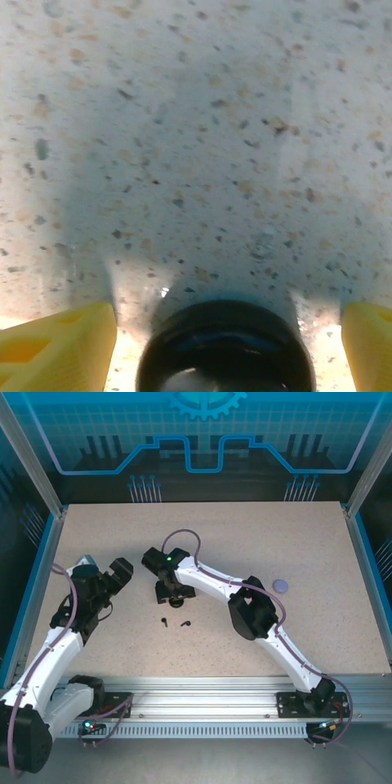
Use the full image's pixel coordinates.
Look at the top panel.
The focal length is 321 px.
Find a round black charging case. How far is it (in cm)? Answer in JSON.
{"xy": [224, 352], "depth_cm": 7.7}
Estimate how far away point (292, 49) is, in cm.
7.5
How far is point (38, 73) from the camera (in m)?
0.078
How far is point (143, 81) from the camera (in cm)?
7.8
